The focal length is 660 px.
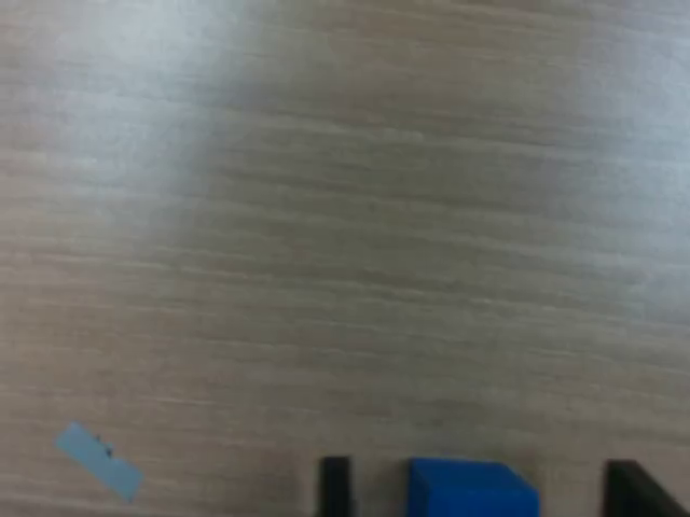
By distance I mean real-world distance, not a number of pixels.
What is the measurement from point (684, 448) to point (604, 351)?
34 millimetres

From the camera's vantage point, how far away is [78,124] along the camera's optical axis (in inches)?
6.69

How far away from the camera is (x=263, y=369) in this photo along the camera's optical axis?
17.1cm

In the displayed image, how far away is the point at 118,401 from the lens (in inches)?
6.63

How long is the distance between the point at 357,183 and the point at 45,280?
0.08 meters

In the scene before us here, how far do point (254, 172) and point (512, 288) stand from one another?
0.245 feet

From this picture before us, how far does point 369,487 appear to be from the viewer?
172mm

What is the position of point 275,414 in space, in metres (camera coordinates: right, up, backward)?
(-0.018, -0.040, -0.171)

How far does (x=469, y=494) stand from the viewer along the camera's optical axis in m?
0.15

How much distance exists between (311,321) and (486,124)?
7.0 centimetres

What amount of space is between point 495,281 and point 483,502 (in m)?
0.06

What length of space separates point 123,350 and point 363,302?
63 millimetres

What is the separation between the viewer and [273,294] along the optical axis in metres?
0.17

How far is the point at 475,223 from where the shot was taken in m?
0.18

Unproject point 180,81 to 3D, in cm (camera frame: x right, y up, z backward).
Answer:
(-4.2, 4.7, -17.2)

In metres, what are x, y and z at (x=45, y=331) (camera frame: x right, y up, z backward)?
(-0.075, -0.018, -0.168)

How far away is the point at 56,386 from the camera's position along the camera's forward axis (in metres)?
0.17

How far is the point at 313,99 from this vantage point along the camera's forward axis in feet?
0.57
